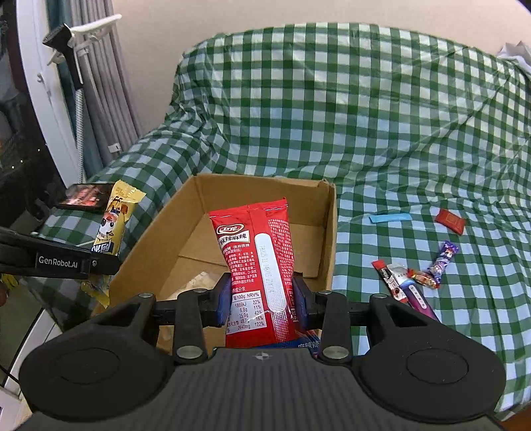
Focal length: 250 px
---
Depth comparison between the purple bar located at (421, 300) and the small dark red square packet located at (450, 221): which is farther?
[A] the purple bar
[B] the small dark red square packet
[B] the small dark red square packet
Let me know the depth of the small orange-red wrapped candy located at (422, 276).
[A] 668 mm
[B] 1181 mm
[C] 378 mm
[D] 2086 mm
[C] 378 mm
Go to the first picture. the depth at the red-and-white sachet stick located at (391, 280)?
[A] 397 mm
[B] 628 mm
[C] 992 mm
[A] 397 mm
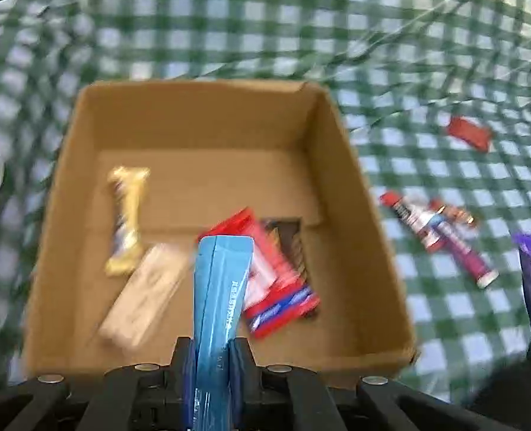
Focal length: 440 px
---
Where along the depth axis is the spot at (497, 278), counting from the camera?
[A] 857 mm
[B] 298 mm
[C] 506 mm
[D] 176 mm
[C] 506 mm
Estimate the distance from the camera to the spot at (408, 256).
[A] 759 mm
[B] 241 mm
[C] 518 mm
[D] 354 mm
[C] 518 mm
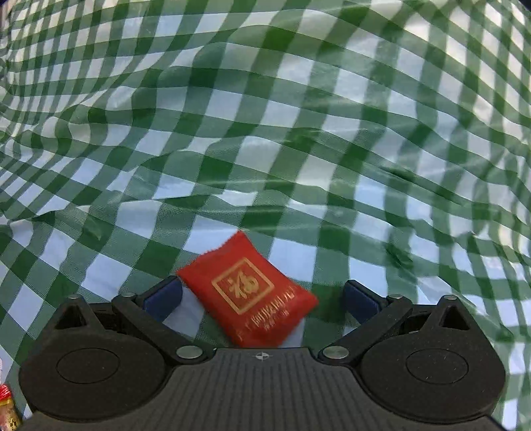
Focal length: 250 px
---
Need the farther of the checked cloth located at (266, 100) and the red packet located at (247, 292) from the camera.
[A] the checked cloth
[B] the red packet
[A] the checked cloth
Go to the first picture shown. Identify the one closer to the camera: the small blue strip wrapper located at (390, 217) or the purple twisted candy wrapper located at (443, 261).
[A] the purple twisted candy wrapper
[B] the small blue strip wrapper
[A] the purple twisted candy wrapper
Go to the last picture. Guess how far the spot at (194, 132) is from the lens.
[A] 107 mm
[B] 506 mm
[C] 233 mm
[C] 233 mm
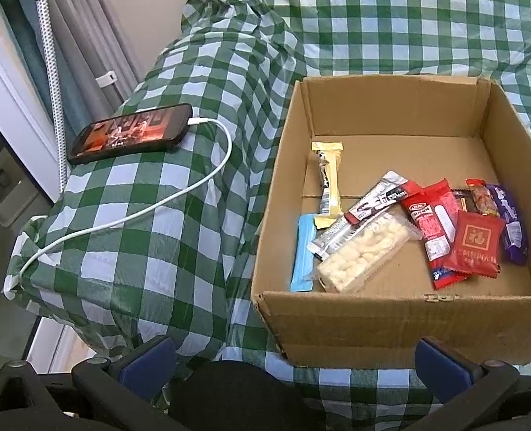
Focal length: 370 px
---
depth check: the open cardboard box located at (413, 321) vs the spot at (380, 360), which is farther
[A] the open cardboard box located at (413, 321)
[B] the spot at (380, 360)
[B] the spot at (380, 360)
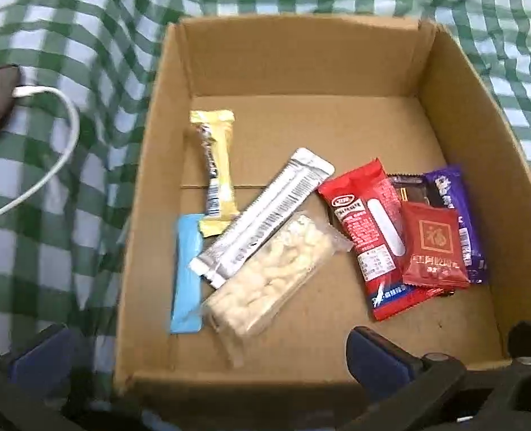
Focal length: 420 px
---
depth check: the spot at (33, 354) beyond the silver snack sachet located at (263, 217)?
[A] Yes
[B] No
[B] No
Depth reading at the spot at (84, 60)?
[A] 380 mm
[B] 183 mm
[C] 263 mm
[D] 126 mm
[A] 380 mm
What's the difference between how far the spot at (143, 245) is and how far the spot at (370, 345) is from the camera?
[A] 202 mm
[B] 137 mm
[B] 137 mm
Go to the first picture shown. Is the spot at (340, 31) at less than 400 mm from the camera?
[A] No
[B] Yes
[A] No
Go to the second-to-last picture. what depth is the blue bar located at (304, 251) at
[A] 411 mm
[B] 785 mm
[A] 411 mm
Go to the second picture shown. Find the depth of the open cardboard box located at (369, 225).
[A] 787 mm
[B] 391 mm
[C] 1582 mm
[B] 391 mm
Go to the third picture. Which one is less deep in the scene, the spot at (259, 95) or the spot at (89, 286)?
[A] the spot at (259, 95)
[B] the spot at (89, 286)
[B] the spot at (89, 286)
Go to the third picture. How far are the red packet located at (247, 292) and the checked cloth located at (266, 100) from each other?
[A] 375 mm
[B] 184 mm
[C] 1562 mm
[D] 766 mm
[B] 184 mm
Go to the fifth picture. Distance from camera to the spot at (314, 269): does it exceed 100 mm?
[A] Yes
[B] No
[A] Yes
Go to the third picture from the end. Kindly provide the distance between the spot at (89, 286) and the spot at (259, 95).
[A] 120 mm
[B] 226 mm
[B] 226 mm
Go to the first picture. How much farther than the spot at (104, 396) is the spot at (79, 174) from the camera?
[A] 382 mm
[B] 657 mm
[B] 657 mm
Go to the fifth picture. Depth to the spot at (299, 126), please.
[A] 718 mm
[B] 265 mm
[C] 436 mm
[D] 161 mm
[C] 436 mm
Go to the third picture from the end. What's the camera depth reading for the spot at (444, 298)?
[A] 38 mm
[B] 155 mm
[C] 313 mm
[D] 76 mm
[D] 76 mm
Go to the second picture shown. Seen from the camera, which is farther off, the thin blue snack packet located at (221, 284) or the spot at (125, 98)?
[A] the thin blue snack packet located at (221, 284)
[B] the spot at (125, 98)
[B] the spot at (125, 98)
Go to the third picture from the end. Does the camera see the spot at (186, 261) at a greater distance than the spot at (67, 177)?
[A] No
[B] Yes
[A] No
